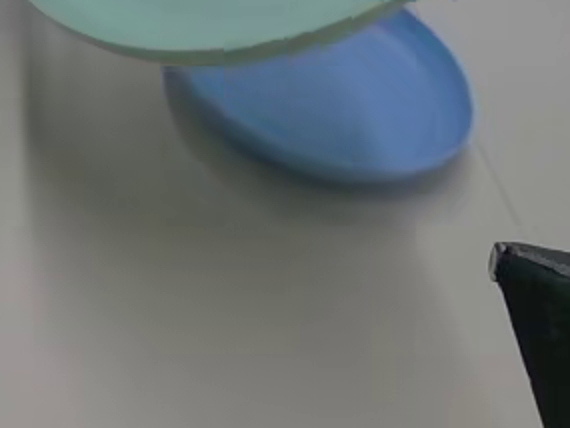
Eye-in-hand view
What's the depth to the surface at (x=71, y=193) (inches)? The camera is 14.8 inches from the surface at (x=71, y=193).
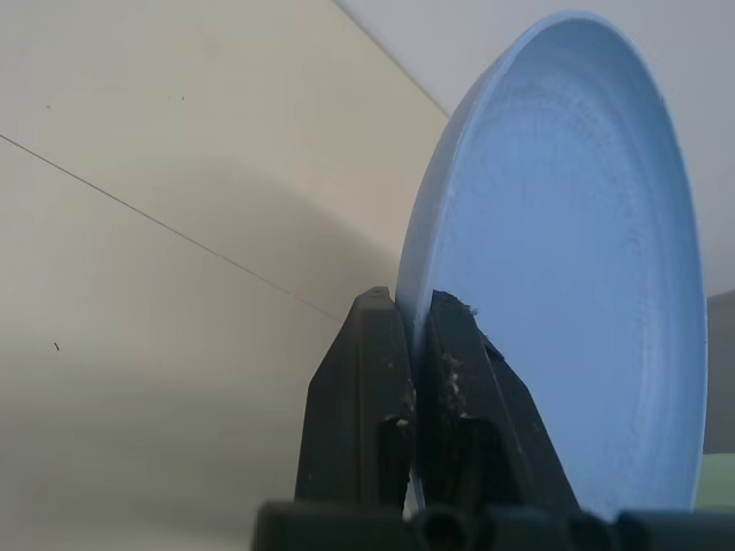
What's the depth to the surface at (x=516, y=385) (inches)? The camera is 2.8 inches from the surface at (x=516, y=385).
